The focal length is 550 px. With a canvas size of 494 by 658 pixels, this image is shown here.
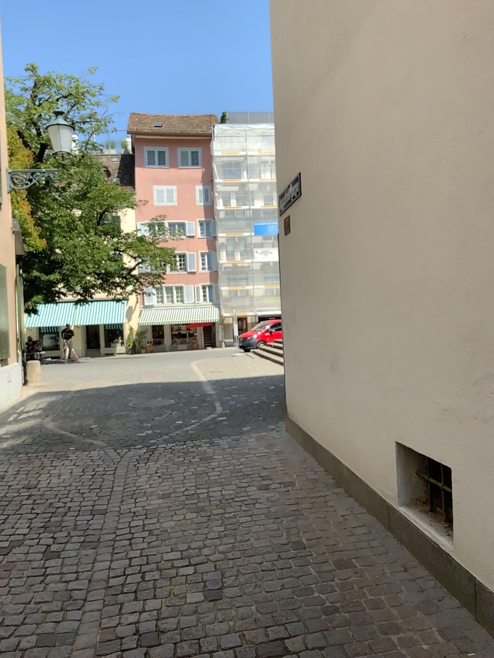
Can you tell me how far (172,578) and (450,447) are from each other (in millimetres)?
1576

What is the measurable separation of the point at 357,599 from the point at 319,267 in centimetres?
269

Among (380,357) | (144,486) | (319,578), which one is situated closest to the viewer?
(319,578)

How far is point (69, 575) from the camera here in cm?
300

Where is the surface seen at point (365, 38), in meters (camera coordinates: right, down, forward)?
(0.71, -1.74, 3.34)

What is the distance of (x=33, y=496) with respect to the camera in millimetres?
4273

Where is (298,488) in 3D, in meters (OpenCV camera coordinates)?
(0.38, 1.21, 4.14)

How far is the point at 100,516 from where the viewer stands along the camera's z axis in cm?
383

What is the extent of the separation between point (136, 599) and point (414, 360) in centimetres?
185

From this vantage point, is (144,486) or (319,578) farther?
(144,486)

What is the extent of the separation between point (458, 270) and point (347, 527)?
1788mm

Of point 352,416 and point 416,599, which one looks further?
point 352,416

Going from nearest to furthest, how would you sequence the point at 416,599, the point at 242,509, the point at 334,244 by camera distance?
the point at 416,599, the point at 242,509, the point at 334,244

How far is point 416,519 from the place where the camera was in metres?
2.91

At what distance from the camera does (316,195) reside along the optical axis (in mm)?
4559

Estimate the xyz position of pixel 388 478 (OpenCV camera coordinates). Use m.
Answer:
(0.83, 0.89, 3.27)

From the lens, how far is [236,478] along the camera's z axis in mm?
4465

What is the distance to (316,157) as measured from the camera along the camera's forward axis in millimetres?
4504

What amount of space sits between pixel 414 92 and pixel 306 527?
8.34 feet

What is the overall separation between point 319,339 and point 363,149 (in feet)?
5.79

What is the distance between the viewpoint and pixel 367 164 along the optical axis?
133 inches

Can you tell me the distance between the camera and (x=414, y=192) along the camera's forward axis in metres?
2.78

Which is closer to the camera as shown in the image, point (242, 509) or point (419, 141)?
point (419, 141)
